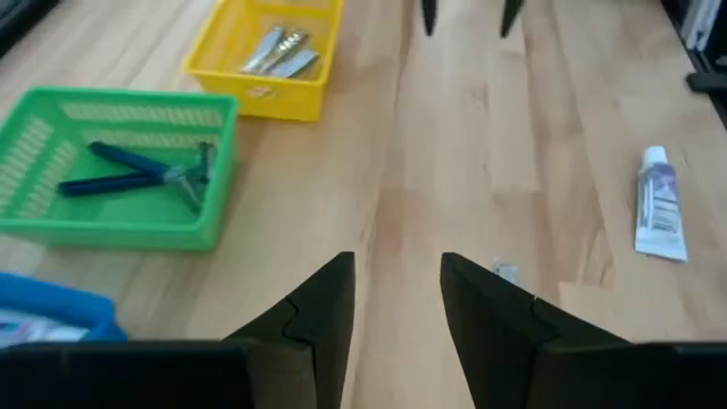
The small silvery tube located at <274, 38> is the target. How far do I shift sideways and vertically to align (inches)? Left 4.2 inches, up 3.6 inches.
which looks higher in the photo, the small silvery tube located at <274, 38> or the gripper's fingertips The small silvery tube located at <274, 38>.
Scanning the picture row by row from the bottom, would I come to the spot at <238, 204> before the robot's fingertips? No.
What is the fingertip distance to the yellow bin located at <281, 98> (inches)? 9.3 inches.
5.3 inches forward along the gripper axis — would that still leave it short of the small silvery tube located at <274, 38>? Yes.
